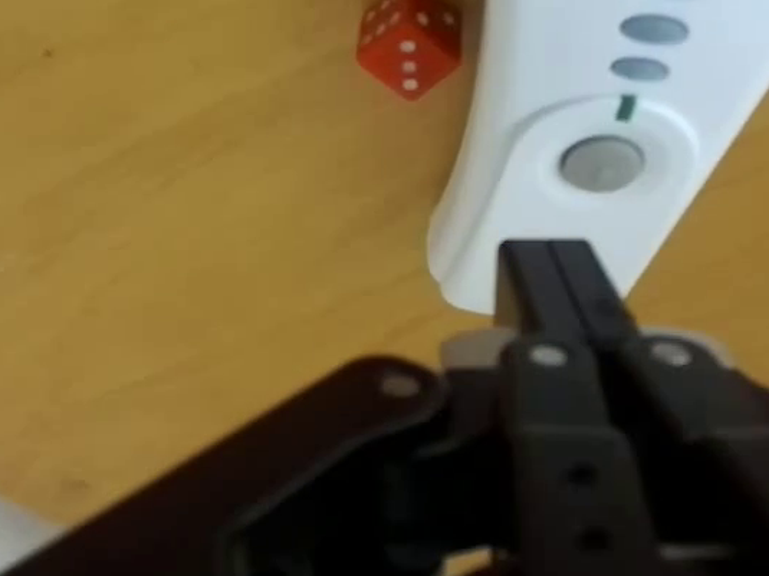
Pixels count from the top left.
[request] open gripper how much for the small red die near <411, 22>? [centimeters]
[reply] The small red die near <411, 22>: about 2.0 centimeters.
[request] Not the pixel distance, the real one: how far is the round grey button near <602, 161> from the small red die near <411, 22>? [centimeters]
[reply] The distance is about 4.4 centimeters.
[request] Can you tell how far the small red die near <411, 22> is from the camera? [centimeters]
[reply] Its depth is about 20.0 centimeters.
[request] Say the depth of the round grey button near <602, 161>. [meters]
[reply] It's 0.193 meters away.
